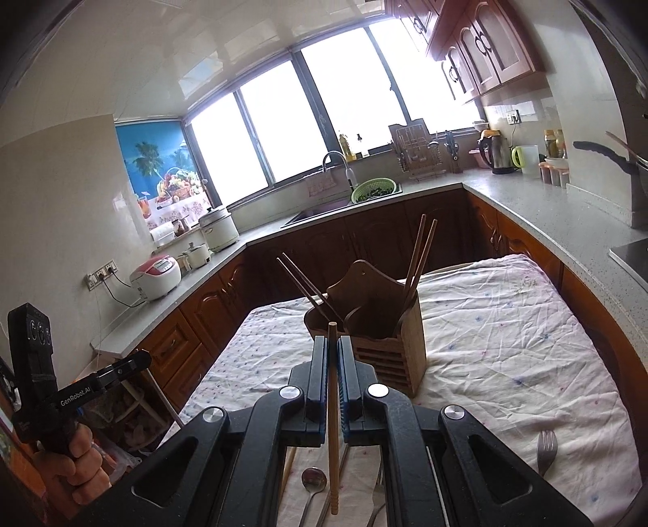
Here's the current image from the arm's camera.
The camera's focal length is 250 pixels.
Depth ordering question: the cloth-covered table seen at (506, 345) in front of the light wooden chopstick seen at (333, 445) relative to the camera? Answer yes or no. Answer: No
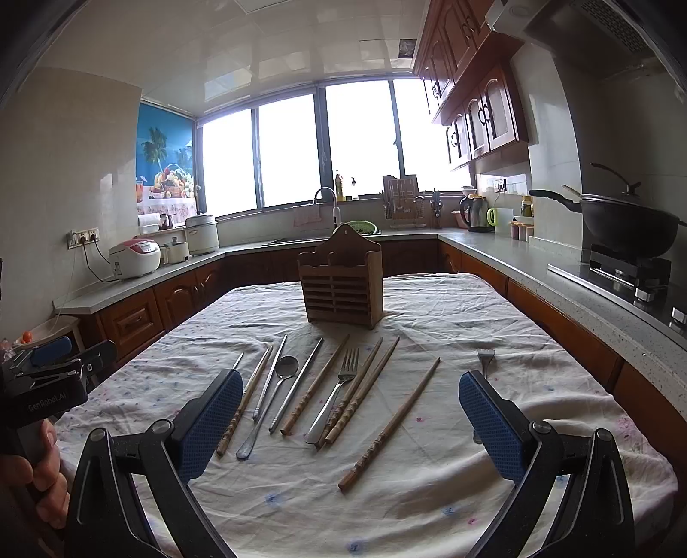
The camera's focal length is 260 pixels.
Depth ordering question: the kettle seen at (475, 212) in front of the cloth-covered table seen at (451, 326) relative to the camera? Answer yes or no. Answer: No
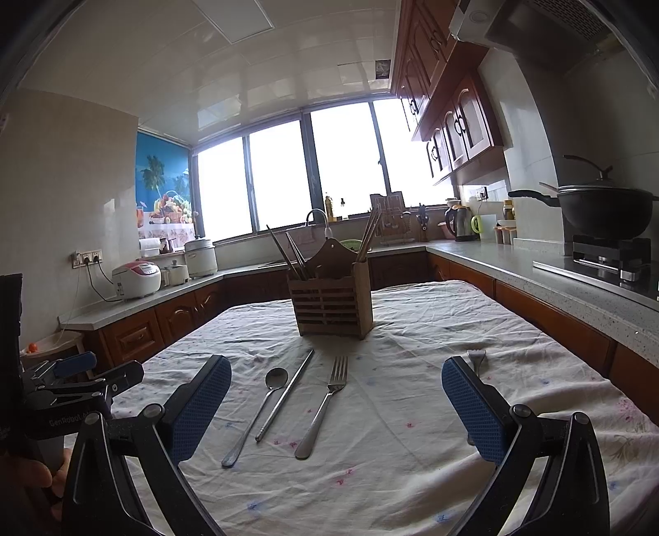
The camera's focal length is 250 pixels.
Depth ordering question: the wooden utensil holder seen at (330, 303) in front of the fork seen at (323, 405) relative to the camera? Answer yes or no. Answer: No
